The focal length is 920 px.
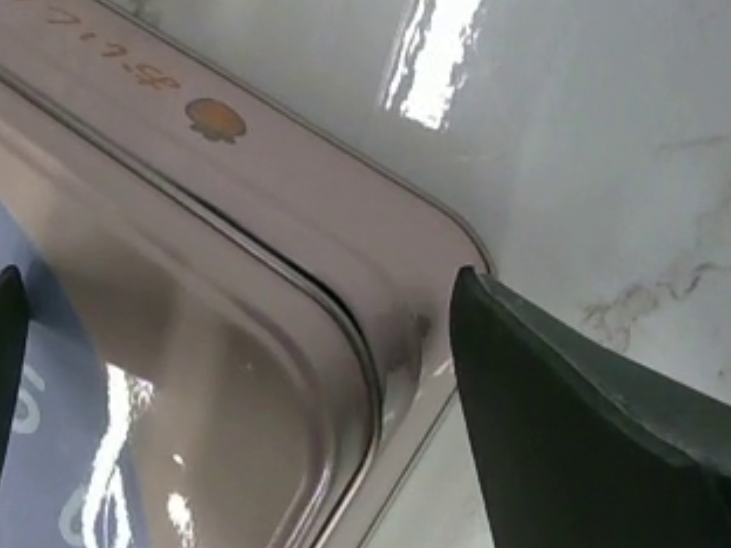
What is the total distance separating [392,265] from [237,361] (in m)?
0.04

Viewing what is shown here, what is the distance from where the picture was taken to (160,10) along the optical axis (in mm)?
206

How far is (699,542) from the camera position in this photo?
7.6 cm

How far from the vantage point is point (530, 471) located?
4.61 inches

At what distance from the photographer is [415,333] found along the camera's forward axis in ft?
0.50

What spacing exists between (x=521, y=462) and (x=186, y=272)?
0.05 metres

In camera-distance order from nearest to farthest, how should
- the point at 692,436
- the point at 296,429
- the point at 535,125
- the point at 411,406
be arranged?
the point at 692,436, the point at 296,429, the point at 411,406, the point at 535,125

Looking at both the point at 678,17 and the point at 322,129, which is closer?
the point at 678,17

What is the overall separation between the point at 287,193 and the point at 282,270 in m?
0.03

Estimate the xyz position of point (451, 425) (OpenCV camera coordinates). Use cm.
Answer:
(1.7, 3.1, 19.9)

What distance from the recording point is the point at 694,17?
163 millimetres

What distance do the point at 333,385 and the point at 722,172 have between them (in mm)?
84

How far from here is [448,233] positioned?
0.18 m

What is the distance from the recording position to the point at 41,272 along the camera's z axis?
0.14 m

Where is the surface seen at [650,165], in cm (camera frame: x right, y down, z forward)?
(5.1, -2.0, 17.2)

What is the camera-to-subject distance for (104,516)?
15.3cm

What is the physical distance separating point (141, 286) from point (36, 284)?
2.3 cm

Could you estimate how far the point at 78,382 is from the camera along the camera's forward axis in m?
0.15

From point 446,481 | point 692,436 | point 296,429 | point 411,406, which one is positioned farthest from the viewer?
point 446,481

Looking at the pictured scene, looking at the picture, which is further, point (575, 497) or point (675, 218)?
point (675, 218)

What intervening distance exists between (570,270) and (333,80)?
6.1cm

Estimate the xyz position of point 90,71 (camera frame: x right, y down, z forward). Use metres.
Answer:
(-0.053, -0.039, 0.169)
